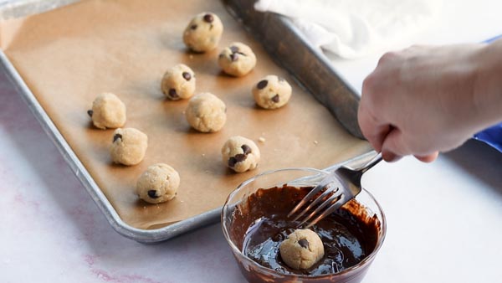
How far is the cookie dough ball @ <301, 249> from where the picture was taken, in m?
I'd say 0.770 meters.
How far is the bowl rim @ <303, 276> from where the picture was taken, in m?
I'd say 0.744 meters.
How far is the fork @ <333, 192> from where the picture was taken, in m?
I'd say 0.812 meters.
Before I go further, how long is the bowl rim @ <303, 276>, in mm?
I'd guess 115 millimeters.
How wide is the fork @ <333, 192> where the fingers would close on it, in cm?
2.4 centimeters or so.
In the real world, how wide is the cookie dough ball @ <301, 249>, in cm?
3.1 centimeters wide.
